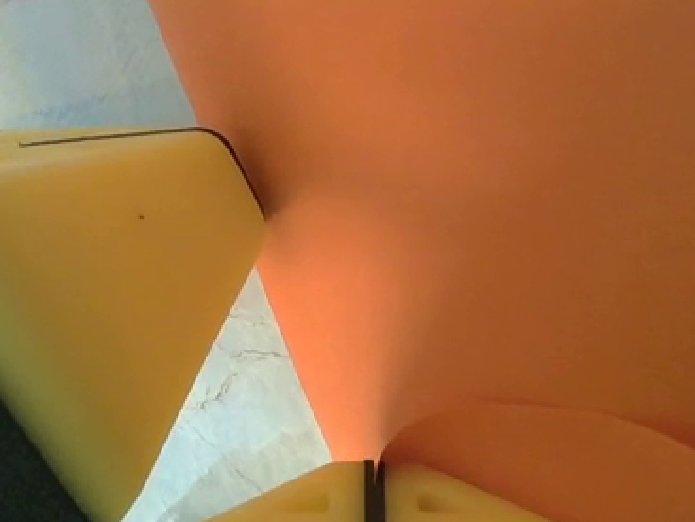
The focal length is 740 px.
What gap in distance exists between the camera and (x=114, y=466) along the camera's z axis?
0.067 meters

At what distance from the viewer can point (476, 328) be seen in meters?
0.071

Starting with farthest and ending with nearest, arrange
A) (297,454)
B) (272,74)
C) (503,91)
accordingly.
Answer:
(297,454) > (272,74) > (503,91)

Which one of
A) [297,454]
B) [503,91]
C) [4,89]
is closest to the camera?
[503,91]

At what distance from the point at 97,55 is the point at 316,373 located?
0.201ft

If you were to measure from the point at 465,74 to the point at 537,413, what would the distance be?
32 mm

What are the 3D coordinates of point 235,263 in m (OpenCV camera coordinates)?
(-0.013, 0.000, 0.084)

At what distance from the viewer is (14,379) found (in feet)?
0.199

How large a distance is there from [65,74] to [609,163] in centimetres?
10.4

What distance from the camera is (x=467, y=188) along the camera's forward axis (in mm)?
65

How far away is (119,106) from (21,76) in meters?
0.040

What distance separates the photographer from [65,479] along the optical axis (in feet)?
0.212

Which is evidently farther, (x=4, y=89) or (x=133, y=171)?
(x=4, y=89)

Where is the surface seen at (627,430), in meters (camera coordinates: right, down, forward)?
(0.024, 0.014, 0.062)

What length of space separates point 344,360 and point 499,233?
0.033 m

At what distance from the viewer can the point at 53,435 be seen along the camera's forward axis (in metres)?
0.063

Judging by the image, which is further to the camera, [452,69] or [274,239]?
[274,239]

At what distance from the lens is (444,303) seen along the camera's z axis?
73 millimetres

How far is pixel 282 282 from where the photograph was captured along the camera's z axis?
9.7cm

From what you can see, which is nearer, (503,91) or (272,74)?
(503,91)

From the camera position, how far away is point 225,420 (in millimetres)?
136

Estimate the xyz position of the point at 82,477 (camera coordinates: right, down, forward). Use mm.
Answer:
(-23, 19, 65)

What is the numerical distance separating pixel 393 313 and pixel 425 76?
0.089 ft
